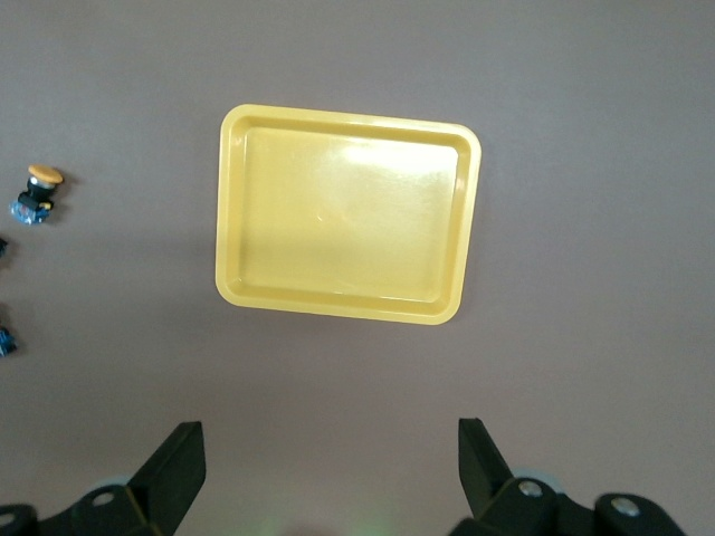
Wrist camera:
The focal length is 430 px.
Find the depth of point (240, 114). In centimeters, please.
Approximately 54.3 centimeters

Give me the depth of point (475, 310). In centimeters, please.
Approximately 60.8 centimeters

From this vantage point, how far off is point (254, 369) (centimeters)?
Approximately 63.5 centimeters

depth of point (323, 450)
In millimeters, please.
Approximately 656 millimeters

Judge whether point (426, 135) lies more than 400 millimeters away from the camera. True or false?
True

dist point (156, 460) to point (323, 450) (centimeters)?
Approximately 57.9 centimeters

